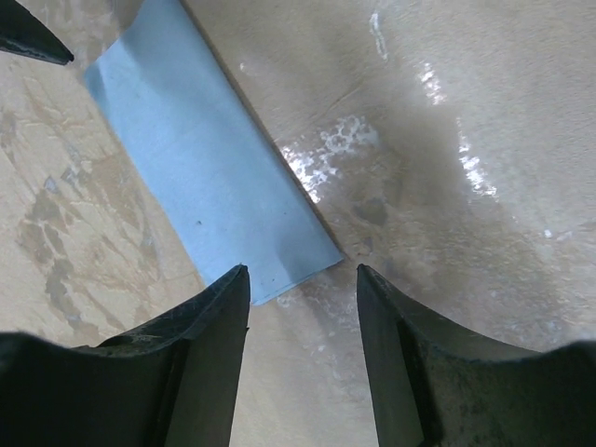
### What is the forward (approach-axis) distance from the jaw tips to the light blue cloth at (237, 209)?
3.9 cm.

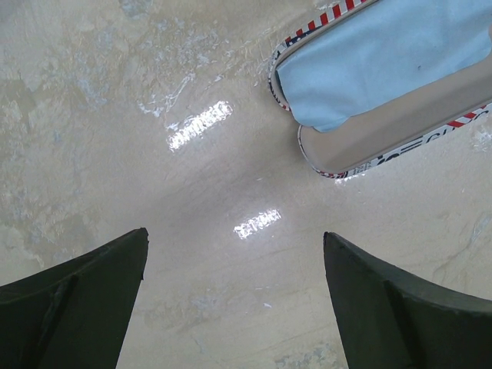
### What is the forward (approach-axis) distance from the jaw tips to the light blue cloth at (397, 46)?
11.9 cm.

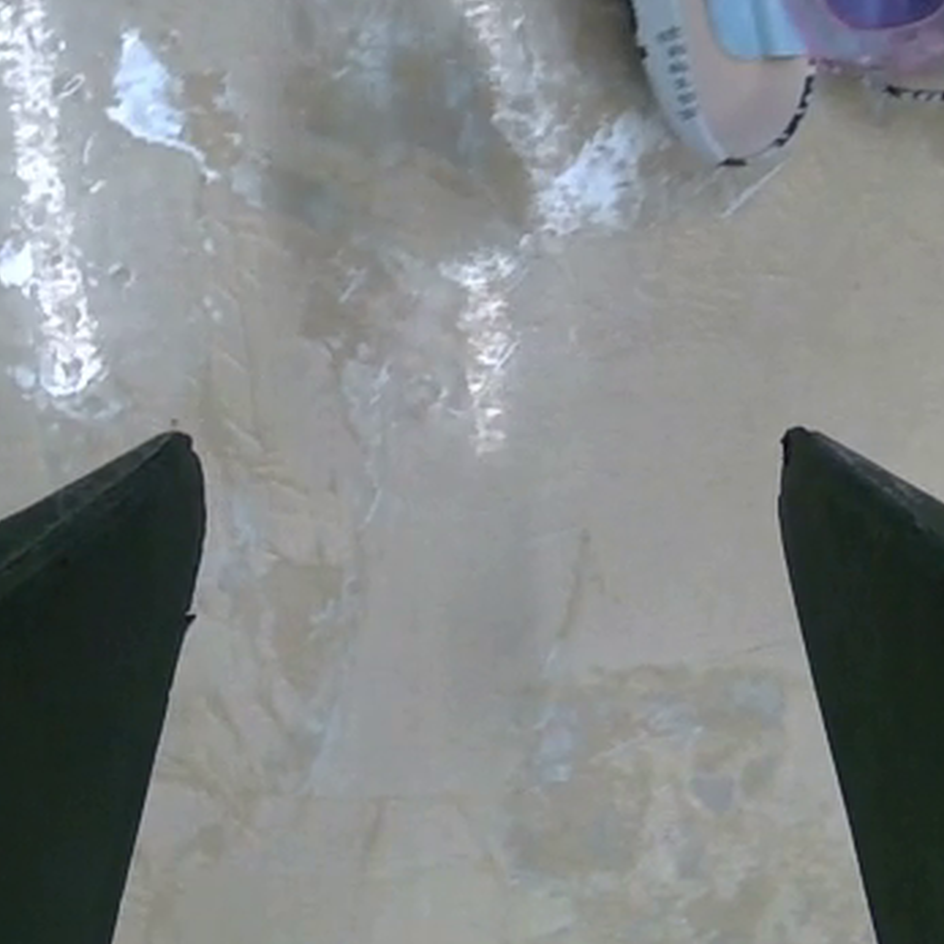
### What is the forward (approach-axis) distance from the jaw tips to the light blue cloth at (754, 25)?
10.9 cm.

